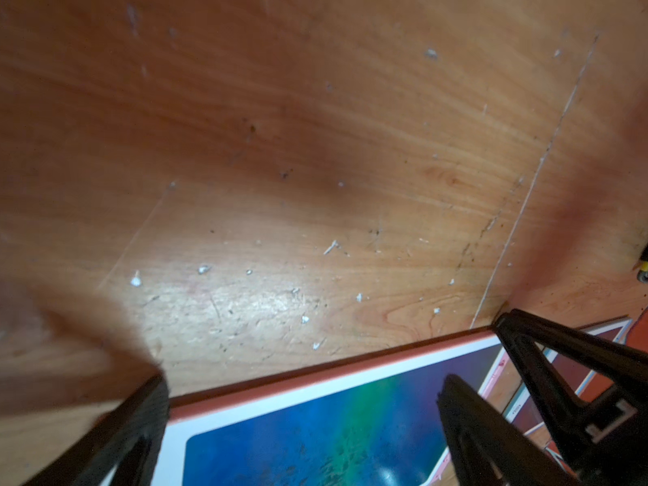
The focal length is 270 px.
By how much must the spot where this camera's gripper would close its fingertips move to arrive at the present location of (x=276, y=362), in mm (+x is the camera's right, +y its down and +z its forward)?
(-12, -1, 20)

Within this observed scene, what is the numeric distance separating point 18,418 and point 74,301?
0.039 m

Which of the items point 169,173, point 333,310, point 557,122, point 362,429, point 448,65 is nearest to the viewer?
point 169,173

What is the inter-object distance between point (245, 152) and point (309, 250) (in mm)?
40

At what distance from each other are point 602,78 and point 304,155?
17.1cm

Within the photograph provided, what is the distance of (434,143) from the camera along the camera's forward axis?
0.109m

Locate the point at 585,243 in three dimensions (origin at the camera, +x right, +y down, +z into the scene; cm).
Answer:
(21.0, 0.0, 24.0)

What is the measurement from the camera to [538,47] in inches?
4.59

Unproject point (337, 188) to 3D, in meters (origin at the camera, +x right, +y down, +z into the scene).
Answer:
(0.004, -0.018, 0.095)

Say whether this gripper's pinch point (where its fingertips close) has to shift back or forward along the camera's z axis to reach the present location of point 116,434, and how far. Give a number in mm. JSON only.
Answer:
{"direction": "back", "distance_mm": 27}

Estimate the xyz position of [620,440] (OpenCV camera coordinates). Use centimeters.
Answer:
(14.8, 9.3, 15.3)

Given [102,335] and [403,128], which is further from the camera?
[403,128]

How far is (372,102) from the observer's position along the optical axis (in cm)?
8.8

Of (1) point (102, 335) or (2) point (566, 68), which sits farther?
(2) point (566, 68)

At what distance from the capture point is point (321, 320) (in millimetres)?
119

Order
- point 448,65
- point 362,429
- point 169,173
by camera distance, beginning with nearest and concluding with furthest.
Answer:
point 169,173
point 448,65
point 362,429

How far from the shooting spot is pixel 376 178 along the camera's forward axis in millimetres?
102

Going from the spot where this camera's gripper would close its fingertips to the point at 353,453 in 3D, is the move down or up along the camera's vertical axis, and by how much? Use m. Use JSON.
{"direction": "down", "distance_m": 0.081}

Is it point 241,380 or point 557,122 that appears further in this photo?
point 557,122

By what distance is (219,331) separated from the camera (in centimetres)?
9.5

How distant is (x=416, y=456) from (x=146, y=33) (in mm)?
313

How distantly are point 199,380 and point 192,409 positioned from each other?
0.040 feet

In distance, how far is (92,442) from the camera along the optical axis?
0.064 metres

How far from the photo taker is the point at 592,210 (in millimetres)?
219

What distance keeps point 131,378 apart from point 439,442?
0.916 ft

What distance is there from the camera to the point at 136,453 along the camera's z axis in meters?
0.080

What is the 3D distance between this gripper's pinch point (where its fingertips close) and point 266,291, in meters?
0.034
